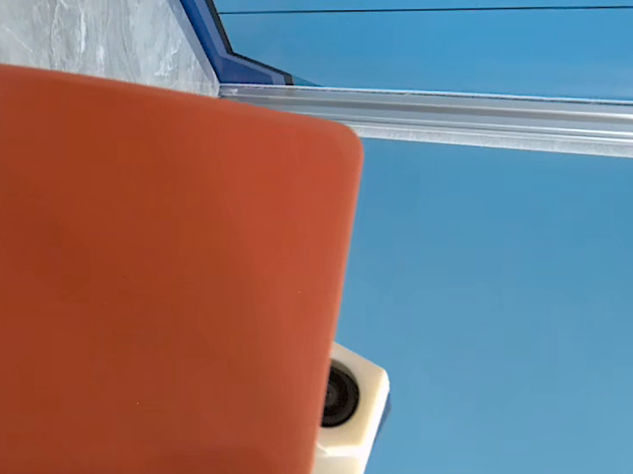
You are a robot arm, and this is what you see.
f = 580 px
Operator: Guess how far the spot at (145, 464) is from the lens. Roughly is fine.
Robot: about 11 cm
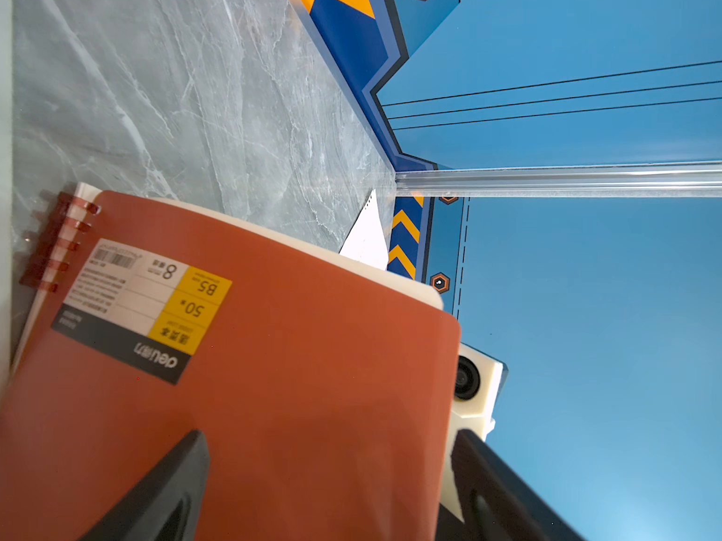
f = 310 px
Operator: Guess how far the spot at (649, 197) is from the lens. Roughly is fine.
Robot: about 63 cm
